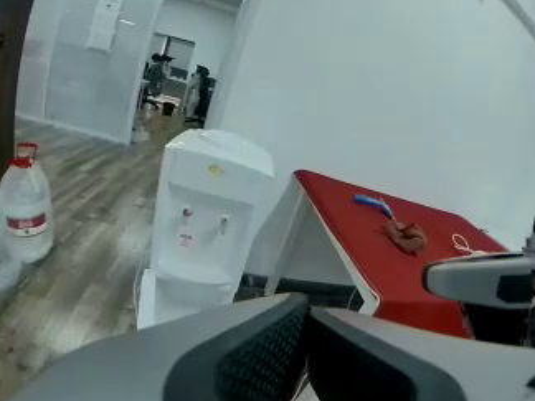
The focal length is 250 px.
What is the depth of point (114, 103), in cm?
248.7
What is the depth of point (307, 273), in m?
1.455
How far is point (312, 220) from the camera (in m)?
1.306
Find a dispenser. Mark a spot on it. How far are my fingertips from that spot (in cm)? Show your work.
Where the fingertips would meet: pixel (321, 306), depth ~ 11.0 cm
Dispenser: pixel (210, 217), depth ~ 70.4 cm
Forward = object depth - fingertip depth = 70.4 - 11.0 = 59.4 cm
Right of the fingertips ~ -28.3 cm
Down from the fingertips ~ 2.1 cm
Distance = sqrt(forward**2 + right**2 + down**2) = sqrt(59.4**2 + (-28.3)**2 + 2.1**2) = 65.8 cm
